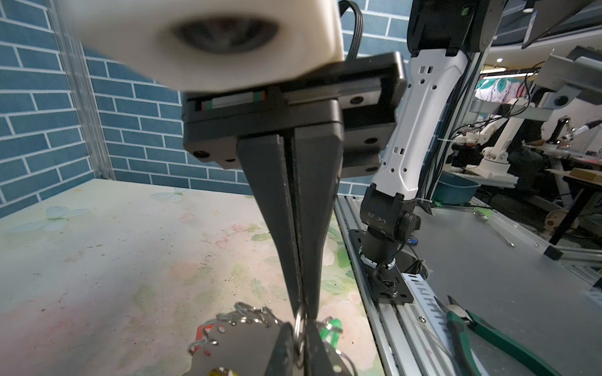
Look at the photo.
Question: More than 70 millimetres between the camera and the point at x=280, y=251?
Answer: Yes

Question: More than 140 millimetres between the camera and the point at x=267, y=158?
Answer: No

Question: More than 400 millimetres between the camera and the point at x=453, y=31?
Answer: No

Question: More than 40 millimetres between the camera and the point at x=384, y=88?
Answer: Yes

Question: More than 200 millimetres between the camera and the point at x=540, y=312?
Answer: Yes

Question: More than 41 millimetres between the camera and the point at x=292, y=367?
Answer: Yes

